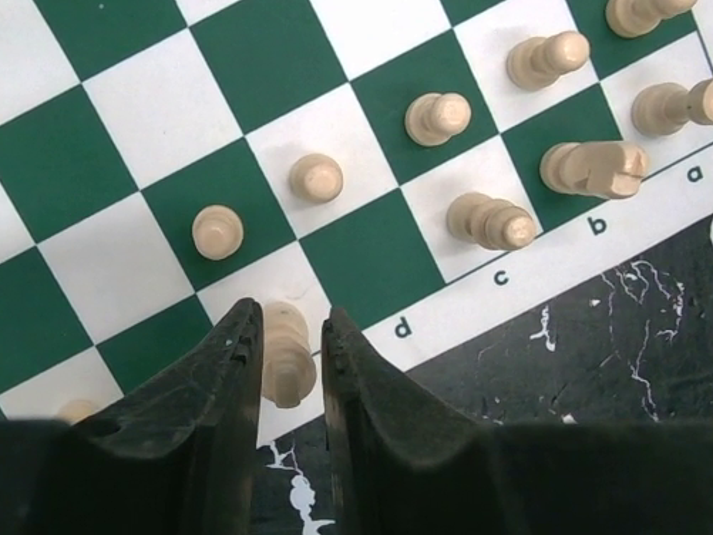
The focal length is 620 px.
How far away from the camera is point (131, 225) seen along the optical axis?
7.40 inches

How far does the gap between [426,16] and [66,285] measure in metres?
0.142

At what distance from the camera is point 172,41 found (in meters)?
0.180

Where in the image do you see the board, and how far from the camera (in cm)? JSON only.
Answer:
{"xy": [61, 111], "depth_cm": 17.8}

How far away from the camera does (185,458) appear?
6.0 cm

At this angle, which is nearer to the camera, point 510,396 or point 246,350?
point 246,350

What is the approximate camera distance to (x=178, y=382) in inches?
3.67

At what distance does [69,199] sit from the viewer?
0.602 feet

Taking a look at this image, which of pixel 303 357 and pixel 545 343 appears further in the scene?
pixel 545 343

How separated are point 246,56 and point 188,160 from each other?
0.121 ft

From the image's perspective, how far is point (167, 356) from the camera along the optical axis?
197 mm

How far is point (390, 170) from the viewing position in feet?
0.652

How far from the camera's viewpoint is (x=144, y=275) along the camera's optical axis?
19.1cm

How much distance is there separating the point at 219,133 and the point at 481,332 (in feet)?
0.357

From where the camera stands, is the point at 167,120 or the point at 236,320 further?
the point at 167,120

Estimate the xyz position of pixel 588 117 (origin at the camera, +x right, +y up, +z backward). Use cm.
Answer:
(7.5, 4.9, -20.7)

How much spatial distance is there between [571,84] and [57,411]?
0.199m

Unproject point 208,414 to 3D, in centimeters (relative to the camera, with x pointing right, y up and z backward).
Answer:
(-2.0, -2.0, -8.1)
